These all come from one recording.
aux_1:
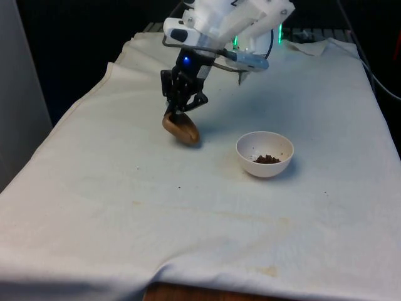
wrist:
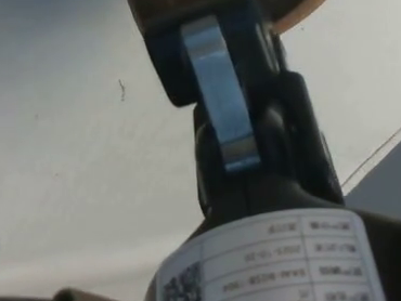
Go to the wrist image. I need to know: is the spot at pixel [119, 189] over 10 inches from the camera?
yes
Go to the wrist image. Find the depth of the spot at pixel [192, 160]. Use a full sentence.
The spot at pixel [192, 160] appears at a camera distance of 16.7 inches.
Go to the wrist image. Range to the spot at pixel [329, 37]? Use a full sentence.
From where the picture was taken, the spot at pixel [329, 37] is about 15.6 inches away.
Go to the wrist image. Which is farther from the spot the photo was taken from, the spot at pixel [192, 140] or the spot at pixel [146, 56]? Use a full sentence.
Between the spot at pixel [192, 140] and the spot at pixel [146, 56], the object deeper in the scene is the spot at pixel [192, 140].
